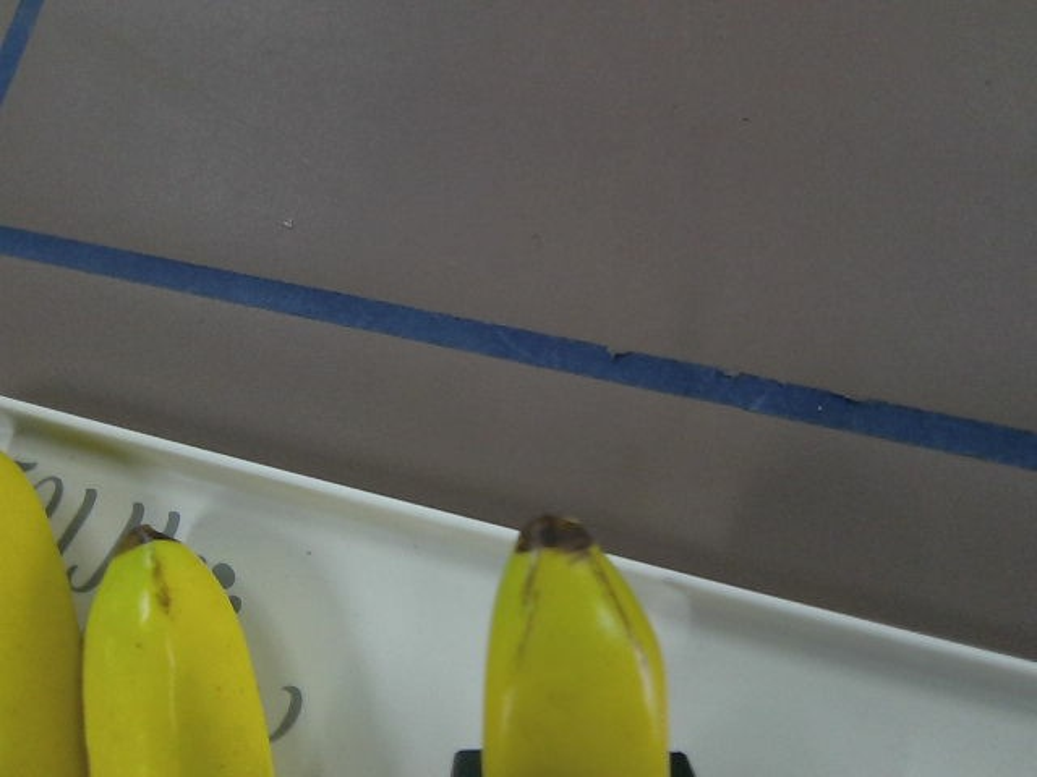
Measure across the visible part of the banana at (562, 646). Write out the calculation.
Actual span ≈ 3.6 cm
Opposite edges: (488, 646), (658, 646)
Apparent span = 658 − 488 = 170 px
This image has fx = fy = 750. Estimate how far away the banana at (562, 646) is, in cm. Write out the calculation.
Distance = focal length × actual span / apparent span = 750 × 3.6 / 170 = 15.9 cm
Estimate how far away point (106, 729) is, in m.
0.176
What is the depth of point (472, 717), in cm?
19.4
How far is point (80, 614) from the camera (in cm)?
21.7
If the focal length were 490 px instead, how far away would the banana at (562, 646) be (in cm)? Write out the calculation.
Distance = focal length × actual span / apparent span = 490 × 3.6 / 170 = 10.4 cm
